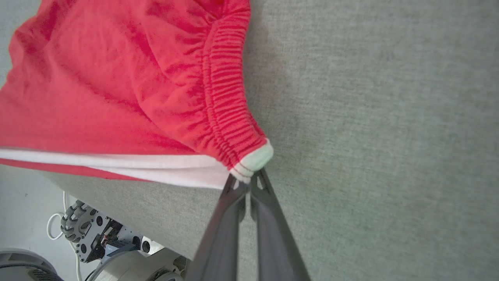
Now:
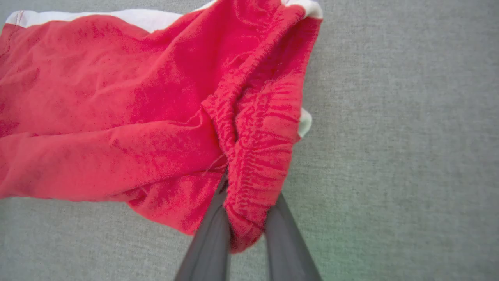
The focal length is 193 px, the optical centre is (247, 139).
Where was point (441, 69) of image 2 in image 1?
out of view
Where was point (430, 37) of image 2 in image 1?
out of view
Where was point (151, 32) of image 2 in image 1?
out of view
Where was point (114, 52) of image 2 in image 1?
out of view
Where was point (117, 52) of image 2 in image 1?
out of view
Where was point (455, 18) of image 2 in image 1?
out of view
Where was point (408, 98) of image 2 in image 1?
out of view
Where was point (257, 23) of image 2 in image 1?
out of view
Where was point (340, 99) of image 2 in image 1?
out of view
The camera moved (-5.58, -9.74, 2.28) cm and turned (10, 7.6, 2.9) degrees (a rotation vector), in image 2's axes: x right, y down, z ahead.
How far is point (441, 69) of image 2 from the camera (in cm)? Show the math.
Same point in image 1: out of view, so can't triangulate
Depth: about 11.7 cm
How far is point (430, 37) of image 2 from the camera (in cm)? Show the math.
Same point in image 1: out of view, so can't triangulate
Depth: about 12.4 cm
